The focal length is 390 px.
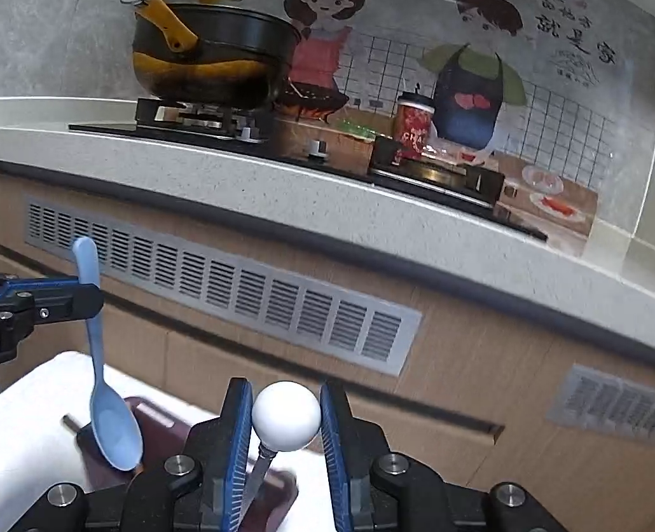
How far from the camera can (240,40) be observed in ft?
1.754

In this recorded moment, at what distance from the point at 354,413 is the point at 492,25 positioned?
2.938 ft

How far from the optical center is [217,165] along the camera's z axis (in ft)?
1.218

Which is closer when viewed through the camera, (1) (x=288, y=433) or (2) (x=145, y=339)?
(1) (x=288, y=433)

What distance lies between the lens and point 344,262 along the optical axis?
15.70 inches

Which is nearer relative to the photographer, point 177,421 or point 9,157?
point 177,421

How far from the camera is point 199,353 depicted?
474 millimetres

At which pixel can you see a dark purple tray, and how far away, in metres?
(263, 531), 0.246 metres

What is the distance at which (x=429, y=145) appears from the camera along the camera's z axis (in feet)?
2.862

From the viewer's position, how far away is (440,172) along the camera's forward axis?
615 mm

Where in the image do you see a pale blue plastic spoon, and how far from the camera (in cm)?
[110, 416], 24.3 cm

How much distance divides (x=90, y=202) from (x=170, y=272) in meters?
0.154

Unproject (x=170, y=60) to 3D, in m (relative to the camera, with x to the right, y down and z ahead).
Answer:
(-0.239, -0.334, 0.527)

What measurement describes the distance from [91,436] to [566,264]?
462 millimetres

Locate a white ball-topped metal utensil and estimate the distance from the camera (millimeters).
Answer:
(287,417), 111 millimeters

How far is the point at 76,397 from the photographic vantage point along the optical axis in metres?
0.423

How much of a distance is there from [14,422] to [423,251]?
513 millimetres

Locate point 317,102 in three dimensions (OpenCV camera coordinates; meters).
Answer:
(-0.019, -0.399, 0.898)

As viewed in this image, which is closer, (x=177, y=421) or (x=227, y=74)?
(x=177, y=421)

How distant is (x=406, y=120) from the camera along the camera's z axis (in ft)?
2.608
